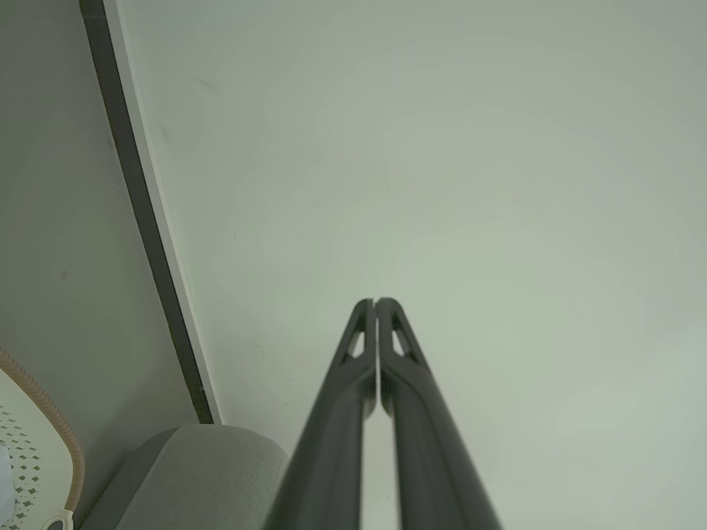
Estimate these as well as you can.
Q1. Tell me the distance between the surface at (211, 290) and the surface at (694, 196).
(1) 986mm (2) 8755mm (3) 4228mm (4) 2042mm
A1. (1)

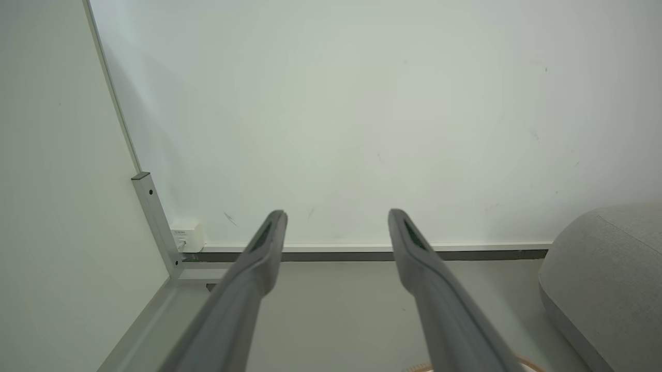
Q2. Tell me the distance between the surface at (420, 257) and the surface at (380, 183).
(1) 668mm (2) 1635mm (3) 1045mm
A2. (1)

